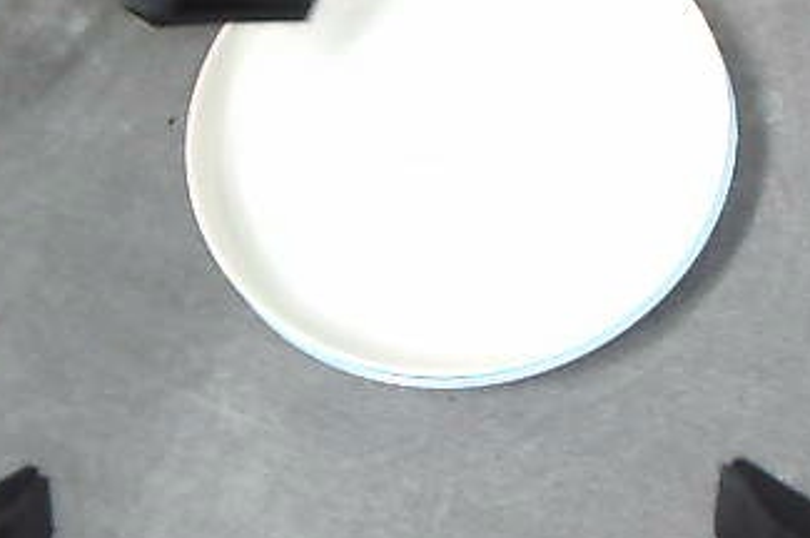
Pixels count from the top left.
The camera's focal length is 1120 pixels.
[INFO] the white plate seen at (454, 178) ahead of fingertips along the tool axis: 0.312 m
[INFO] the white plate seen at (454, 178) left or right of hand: right
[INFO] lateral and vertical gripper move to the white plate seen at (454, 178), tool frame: right: 0.028 m, down: 0.067 m
